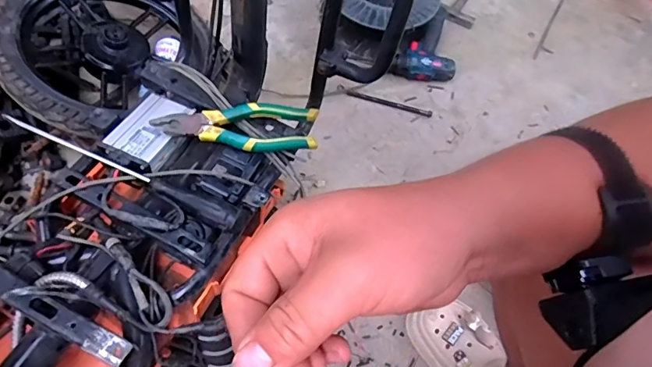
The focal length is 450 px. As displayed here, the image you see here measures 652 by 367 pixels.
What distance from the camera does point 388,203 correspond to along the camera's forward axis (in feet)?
0.649

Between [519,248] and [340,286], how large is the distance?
10.7 cm

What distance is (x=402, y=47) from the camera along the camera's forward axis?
3.508 ft

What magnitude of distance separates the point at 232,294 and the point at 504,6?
133.8 centimetres

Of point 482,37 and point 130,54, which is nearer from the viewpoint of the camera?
point 130,54

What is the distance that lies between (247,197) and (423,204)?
338 millimetres

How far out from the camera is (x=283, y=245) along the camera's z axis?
20.1cm

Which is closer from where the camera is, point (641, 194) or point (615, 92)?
point (641, 194)

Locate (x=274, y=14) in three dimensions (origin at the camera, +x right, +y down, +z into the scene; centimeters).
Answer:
(-13.0, -42.4, 113.8)

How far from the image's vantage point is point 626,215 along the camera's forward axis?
23.6 cm

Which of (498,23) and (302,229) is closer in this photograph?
(302,229)

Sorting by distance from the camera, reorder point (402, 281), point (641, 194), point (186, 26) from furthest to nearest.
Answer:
point (186, 26)
point (641, 194)
point (402, 281)

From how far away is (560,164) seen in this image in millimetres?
236

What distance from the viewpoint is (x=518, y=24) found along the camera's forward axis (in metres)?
1.259

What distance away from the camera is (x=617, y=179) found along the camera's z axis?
9.37 inches

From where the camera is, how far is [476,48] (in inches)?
46.08

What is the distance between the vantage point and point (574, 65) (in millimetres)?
1205

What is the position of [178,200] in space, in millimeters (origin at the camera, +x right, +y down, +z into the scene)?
(-164, 19, 504)

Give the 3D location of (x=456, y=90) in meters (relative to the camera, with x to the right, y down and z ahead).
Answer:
(0.311, -0.220, 1.080)

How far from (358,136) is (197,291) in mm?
567

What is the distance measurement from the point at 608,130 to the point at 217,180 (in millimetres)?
393

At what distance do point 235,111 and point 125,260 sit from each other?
0.209 metres

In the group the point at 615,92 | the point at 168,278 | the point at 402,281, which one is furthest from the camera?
the point at 615,92
